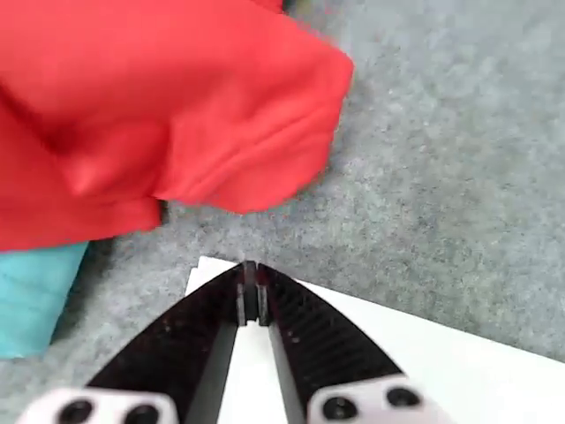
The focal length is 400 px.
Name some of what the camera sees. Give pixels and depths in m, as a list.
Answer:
- red shirt [160, 106]: 0.109 m

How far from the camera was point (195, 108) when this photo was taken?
0.113 meters

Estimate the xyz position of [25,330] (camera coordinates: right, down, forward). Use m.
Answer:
(-0.075, 0.037, 0.121)

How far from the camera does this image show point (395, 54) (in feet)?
0.545

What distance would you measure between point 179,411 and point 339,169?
0.364ft

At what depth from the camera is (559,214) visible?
0.170 metres

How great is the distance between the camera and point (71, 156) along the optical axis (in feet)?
0.354

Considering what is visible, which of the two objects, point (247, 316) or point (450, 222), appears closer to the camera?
point (247, 316)

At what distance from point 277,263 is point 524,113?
0.123m

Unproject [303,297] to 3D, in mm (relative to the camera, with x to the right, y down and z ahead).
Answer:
(8, 25, 111)

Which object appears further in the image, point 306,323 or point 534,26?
point 534,26

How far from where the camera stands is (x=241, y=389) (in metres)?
0.146

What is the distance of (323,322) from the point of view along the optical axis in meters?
0.100

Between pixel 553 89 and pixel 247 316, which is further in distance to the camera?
pixel 553 89

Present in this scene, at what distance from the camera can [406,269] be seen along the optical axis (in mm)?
161

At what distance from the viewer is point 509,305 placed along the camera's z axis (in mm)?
165
